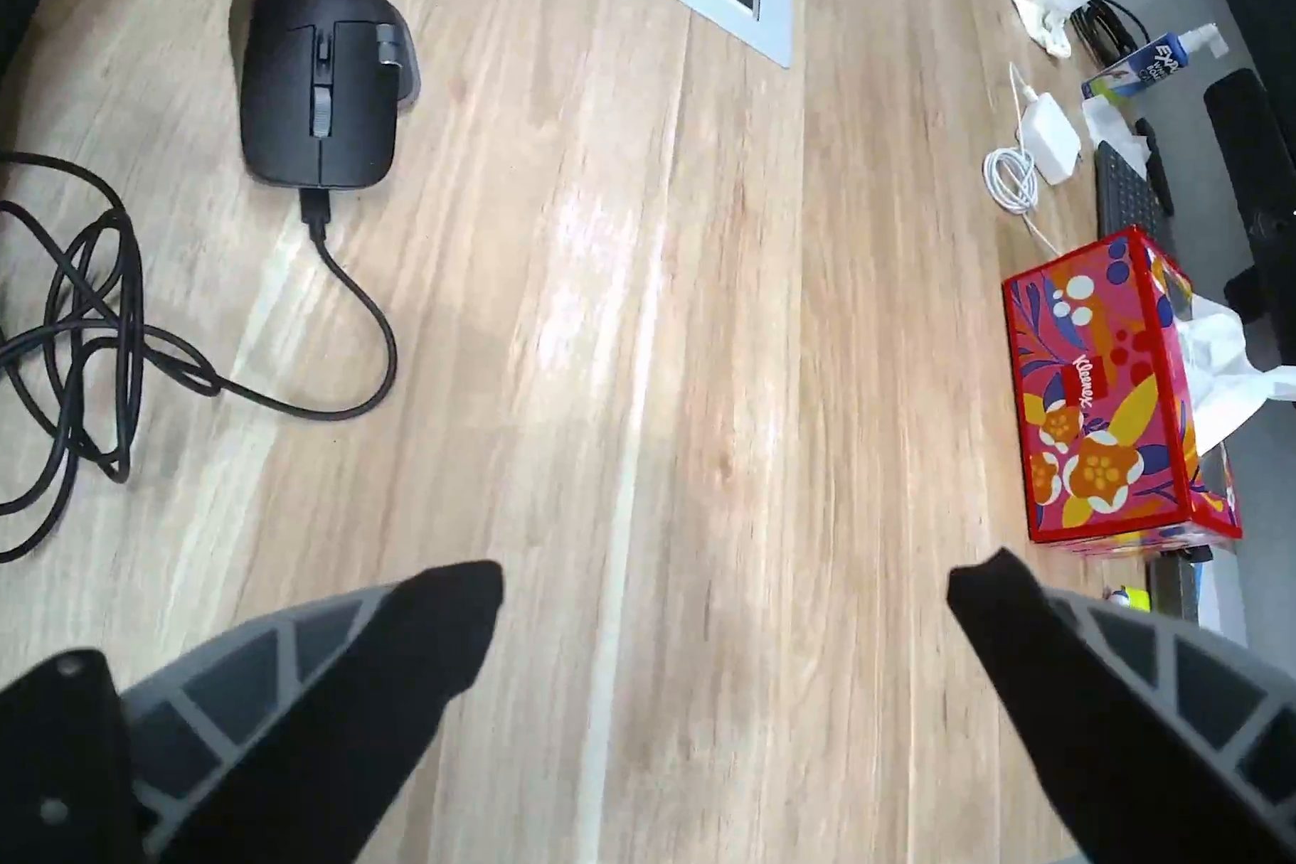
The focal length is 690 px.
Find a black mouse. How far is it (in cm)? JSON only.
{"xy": [326, 59], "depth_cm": 24.4}
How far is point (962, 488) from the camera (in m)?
0.470
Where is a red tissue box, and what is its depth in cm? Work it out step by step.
Pixel: (1116, 475)
Endpoints: (1018, 409), (1186, 383)
Apparent size = sqrt((1186 - 1018)^2 + (409 - 383)^2) = 170 px
True size: about 12.1 cm
Depth = focal length * true size / apparent size = 690 * 12.1 / 170 = 49.1 cm
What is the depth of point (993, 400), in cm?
52.5
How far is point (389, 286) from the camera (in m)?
0.277
